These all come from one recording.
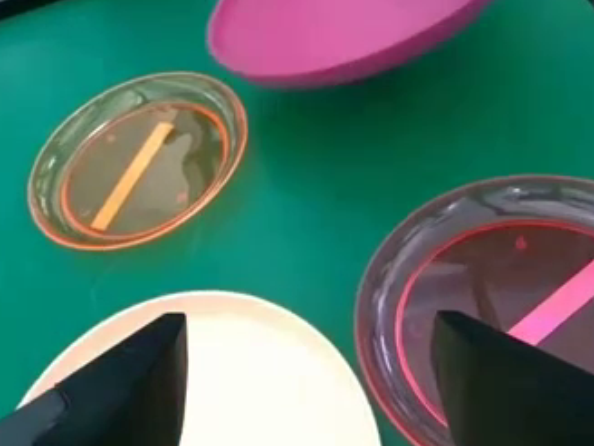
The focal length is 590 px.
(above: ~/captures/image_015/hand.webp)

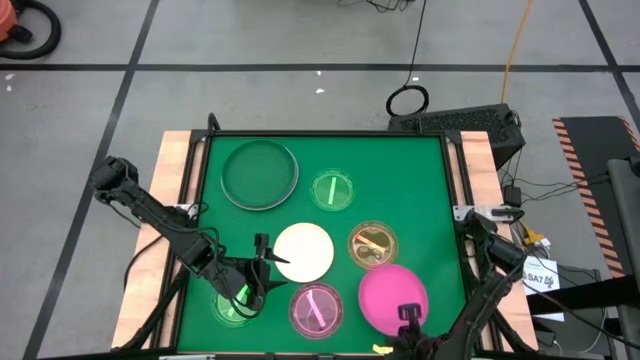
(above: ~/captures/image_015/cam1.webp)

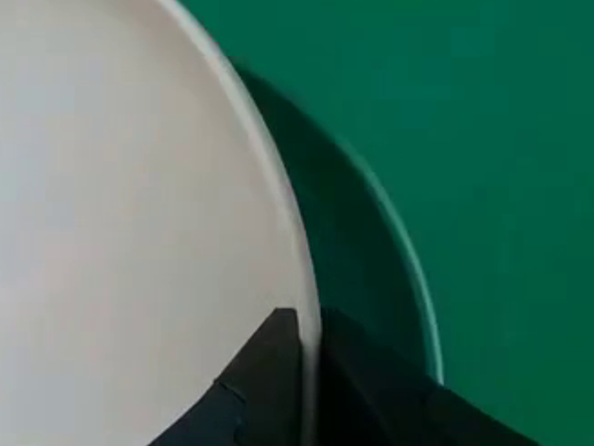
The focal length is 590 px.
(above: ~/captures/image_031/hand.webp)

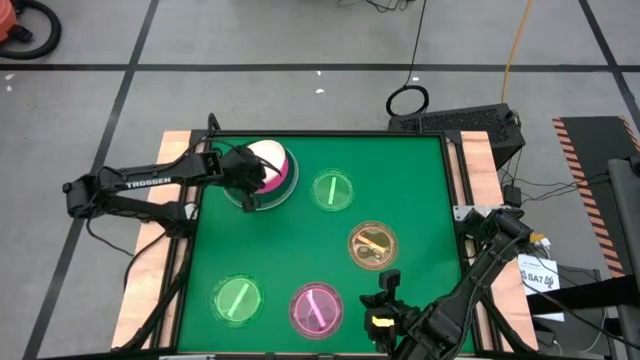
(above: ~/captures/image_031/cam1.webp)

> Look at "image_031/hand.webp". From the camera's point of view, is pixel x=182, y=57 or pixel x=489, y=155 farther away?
pixel x=489, y=155
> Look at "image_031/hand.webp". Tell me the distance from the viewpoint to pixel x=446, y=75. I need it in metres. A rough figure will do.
approximately 0.23 m
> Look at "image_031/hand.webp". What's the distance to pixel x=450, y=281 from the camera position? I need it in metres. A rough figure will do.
approximately 0.21 m
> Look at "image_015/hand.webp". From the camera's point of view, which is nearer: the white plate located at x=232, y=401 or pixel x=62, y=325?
the white plate located at x=232, y=401
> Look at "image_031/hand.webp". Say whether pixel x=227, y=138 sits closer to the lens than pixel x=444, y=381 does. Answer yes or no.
yes
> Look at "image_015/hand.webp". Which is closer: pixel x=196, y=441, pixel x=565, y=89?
pixel x=196, y=441
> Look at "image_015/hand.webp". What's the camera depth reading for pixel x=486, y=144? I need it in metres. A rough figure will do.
approximately 0.34 m
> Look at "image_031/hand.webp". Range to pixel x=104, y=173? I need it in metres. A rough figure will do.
approximately 0.13 m
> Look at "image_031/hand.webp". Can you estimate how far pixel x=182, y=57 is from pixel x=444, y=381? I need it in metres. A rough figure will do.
approximately 0.14 m
